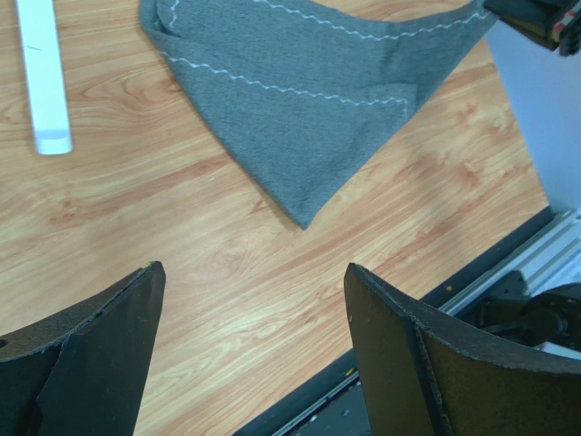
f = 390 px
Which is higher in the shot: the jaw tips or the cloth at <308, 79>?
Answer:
the cloth at <308, 79>
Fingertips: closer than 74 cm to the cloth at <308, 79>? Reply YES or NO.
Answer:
YES
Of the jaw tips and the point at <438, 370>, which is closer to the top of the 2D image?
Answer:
the jaw tips
